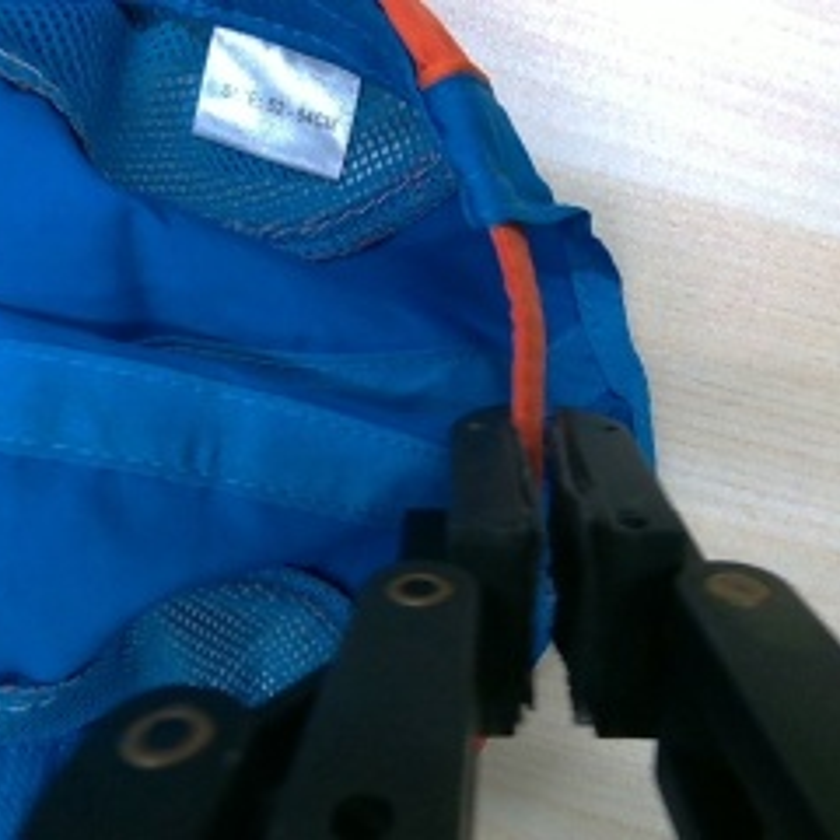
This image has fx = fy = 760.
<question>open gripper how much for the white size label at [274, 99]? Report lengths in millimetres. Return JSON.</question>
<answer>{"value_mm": 22}</answer>
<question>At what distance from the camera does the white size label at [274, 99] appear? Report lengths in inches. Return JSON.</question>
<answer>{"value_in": 4.5}</answer>
